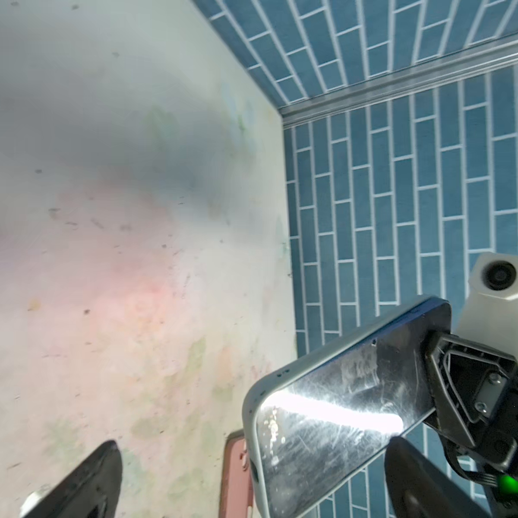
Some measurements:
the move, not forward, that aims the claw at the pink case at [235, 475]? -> 17 mm left / 281 mm down
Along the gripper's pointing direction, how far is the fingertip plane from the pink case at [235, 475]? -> ~166 mm
